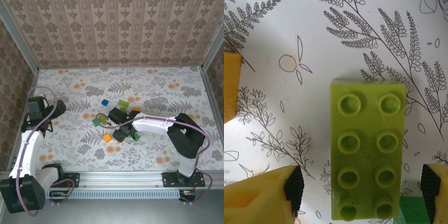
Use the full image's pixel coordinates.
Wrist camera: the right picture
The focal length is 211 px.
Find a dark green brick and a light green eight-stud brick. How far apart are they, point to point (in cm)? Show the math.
Dark green brick: at (413, 212), depth ~ 10.7 cm
Light green eight-stud brick: at (368, 151), depth ~ 9.1 cm
Difference across the image ~ 4.3 cm
Depth difference = 10.7 - 9.1 = 1.6 cm
Total distance = sqrt(difference across the image**2 + depth difference**2) = sqrt(4.3**2 + 1.6**2) = 4.6 cm
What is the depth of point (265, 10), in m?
0.095
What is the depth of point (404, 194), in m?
0.118
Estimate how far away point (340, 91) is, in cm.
8.4
